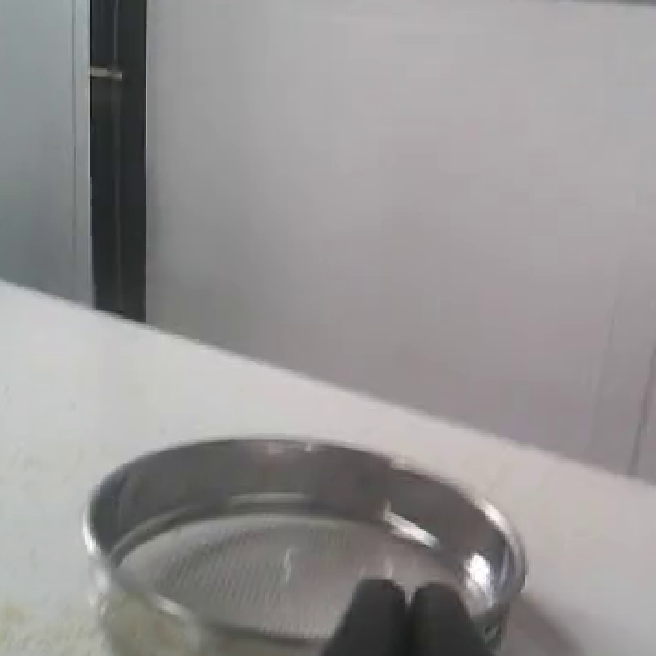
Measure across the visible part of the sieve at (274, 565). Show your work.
True size ≈ 20.4 cm
Opposite edges: (99, 609), (496, 510)
Size in pixels = sqrt((496 - 99)^2 + (609 - 510)^2) = 409 px
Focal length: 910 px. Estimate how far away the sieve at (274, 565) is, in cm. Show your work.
Distance from the camera = focal length * true size / size in pixels = 910 * 20.4 / 409 = 45.4 cm
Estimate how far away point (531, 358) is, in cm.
115.7
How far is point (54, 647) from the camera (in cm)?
41.9
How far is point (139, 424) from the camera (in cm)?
66.5
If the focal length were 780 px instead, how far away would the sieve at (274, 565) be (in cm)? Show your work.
Distance from the camera = focal length * true size / size in pixels = 780 * 20.4 / 409 = 38.9 cm
